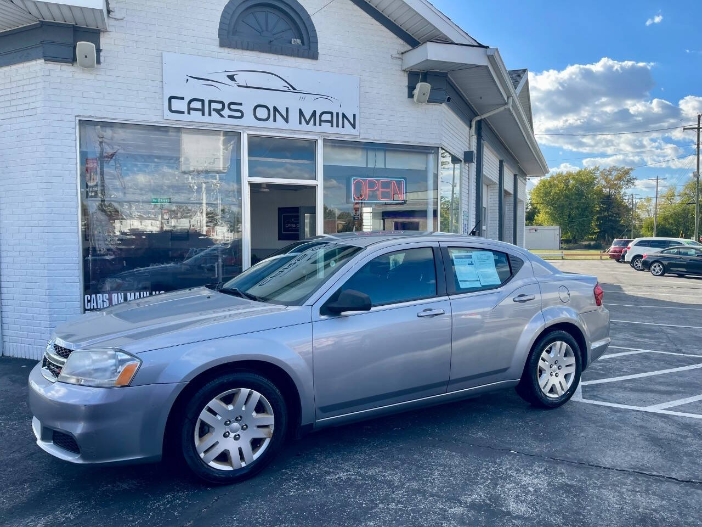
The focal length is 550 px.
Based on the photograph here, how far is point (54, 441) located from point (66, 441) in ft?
0.46

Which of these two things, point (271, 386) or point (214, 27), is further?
point (214, 27)

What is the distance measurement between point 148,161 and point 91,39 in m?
1.67

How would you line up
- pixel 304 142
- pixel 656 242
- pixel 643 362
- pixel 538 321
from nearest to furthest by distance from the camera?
pixel 538 321
pixel 643 362
pixel 304 142
pixel 656 242

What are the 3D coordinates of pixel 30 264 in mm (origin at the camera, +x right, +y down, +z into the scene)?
(-4149, 18, 7141)

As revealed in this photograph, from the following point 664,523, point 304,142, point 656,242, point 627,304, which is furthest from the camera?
point 656,242

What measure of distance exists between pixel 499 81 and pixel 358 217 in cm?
359

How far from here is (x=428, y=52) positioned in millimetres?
8391

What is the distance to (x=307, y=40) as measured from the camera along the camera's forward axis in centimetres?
831

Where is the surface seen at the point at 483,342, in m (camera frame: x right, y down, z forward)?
(1.07, 0.64, 4.43)

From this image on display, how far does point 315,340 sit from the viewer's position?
3695mm

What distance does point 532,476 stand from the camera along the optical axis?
3.68 meters

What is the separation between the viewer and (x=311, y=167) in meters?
8.59

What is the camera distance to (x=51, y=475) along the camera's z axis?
12.2ft

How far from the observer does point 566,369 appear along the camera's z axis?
16.3 feet

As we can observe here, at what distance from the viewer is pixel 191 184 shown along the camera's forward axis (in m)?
7.88

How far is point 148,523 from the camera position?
3068 mm

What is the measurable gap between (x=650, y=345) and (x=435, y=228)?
3809mm

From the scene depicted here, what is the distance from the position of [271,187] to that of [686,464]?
31.6 ft

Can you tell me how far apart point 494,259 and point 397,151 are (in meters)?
4.70

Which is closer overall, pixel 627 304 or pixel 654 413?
pixel 654 413

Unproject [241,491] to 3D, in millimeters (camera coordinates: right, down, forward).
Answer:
(-681, 1419, 3430)

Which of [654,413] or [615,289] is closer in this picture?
[654,413]
